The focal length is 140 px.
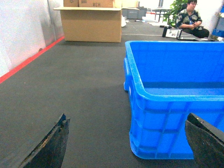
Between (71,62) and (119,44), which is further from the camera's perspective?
(119,44)

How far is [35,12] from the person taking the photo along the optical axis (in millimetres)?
888

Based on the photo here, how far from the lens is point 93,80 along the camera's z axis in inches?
23.73

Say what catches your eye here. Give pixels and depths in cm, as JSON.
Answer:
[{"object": "dark floor", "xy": [80, 87], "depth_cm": 55.2}]

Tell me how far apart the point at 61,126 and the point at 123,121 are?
317 millimetres

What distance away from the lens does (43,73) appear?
65.6cm

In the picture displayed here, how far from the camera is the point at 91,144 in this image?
332mm

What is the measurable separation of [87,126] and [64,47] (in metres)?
0.801

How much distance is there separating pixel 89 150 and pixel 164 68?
388mm

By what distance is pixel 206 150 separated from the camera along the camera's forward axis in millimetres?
85

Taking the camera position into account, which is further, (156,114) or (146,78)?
(146,78)

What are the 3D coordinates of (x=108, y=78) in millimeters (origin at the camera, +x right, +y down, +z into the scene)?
(-29, -42, 625)

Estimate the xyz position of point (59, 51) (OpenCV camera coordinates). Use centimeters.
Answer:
(-36.7, -23.9, 93.3)

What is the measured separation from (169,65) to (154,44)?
0.101 metres

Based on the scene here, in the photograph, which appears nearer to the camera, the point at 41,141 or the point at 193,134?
the point at 41,141

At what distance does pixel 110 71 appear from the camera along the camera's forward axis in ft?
2.237

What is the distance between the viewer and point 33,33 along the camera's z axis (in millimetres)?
871

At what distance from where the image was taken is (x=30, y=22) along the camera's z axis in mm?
848
